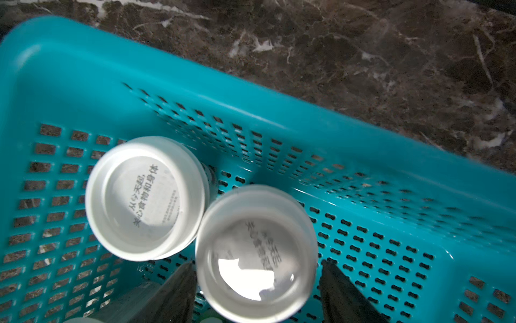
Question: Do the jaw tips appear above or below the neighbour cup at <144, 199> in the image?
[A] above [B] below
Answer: B

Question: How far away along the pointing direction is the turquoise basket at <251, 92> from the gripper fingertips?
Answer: 2.0 centimeters

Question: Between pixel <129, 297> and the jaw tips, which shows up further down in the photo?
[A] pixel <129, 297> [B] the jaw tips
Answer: A

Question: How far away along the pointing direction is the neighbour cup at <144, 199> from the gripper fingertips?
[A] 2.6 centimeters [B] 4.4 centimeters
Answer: A

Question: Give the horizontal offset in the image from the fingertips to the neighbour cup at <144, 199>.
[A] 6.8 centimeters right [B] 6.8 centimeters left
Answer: B

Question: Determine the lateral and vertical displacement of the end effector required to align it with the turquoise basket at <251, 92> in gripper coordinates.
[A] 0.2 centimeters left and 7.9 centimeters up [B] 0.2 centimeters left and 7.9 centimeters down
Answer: A

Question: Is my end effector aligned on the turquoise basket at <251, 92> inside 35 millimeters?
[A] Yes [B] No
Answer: B

